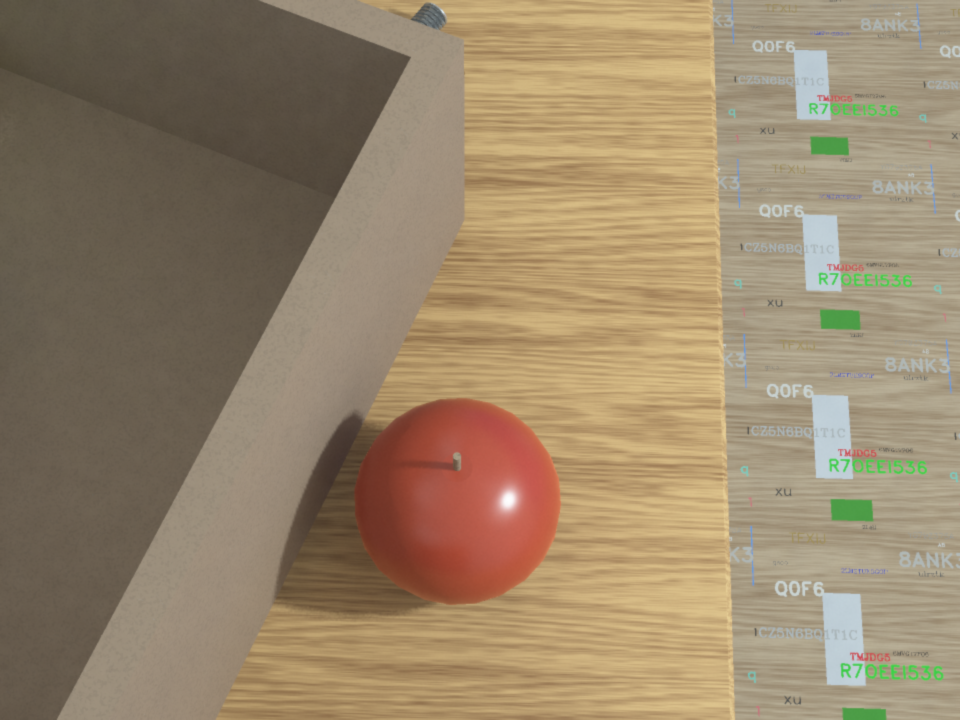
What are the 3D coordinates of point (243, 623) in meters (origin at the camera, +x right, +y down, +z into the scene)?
(-0.078, 0.087, 0.587)

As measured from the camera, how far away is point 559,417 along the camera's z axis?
2.123 feet

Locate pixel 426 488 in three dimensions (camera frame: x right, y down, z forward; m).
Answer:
(-0.017, 0.041, 0.569)

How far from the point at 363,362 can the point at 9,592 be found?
147 millimetres

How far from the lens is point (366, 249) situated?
0.554m

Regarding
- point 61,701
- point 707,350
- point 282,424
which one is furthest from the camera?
point 707,350

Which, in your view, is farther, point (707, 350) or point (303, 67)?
point (707, 350)

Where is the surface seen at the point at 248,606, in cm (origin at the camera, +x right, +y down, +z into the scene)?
(-7.6, 8.1, 58.4)

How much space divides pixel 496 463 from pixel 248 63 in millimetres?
166

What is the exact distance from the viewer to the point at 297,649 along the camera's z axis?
61.1cm

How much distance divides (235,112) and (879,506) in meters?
1.020

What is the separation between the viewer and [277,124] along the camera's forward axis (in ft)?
2.123

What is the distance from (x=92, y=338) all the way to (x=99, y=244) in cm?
3.9

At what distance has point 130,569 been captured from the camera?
619mm

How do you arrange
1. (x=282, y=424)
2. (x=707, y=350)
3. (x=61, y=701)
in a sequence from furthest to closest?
1. (x=707, y=350)
2. (x=61, y=701)
3. (x=282, y=424)

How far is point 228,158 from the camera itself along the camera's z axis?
2.255 ft

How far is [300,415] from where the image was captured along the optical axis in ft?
1.817

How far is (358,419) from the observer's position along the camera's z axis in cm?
63.6

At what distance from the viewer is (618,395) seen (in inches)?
25.63

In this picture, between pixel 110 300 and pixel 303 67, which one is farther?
pixel 110 300

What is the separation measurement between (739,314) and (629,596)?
1.027m

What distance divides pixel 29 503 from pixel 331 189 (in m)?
0.161

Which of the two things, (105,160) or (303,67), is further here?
(105,160)
